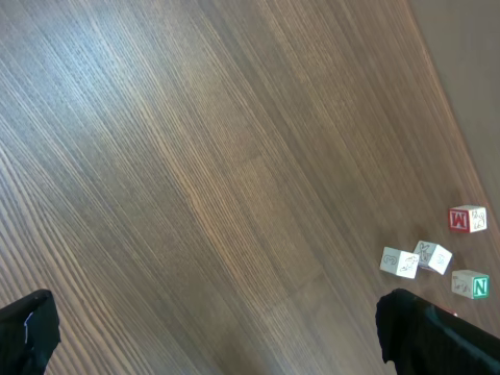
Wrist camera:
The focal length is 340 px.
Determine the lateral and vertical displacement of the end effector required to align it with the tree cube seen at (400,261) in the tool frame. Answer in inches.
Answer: It's 8.4 in right and 7.4 in down in the gripper's frame.
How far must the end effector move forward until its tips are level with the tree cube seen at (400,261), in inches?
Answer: Still 10.2 in.
